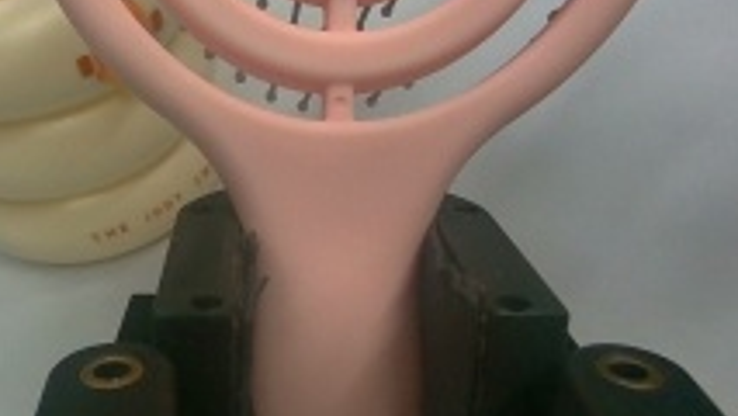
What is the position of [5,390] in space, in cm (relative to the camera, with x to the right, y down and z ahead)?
(-11.0, 5.5, 21.3)

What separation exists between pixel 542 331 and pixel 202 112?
0.127 ft

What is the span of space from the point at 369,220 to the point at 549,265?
0.173m

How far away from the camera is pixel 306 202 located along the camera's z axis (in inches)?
3.08

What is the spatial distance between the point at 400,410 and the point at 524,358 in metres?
0.017

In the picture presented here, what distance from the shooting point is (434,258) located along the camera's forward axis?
0.266 feet

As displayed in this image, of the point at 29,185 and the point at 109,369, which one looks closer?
the point at 109,369

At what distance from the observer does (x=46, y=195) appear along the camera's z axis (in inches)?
8.32

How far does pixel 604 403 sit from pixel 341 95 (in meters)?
0.037

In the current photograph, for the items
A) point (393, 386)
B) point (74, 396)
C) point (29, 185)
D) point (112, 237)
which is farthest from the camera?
point (112, 237)

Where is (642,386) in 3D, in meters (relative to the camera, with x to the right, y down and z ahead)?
(0.023, 0.016, 0.069)

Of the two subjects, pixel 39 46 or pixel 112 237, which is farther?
pixel 112 237

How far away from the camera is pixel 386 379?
0.266 ft

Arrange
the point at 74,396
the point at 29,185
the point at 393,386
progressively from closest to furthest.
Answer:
1. the point at 74,396
2. the point at 393,386
3. the point at 29,185

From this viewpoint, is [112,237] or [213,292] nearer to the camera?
[213,292]

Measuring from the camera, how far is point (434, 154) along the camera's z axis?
80 millimetres

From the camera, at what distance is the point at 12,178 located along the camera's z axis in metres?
0.202

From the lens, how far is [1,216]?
0.720 feet

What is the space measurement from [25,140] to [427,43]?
0.507 feet

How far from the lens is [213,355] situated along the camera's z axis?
0.221ft

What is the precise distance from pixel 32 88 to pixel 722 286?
0.666 ft

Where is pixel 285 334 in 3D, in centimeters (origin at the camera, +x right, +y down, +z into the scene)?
(-0.9, 1.3, 7.9)

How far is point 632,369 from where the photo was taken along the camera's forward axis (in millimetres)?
72
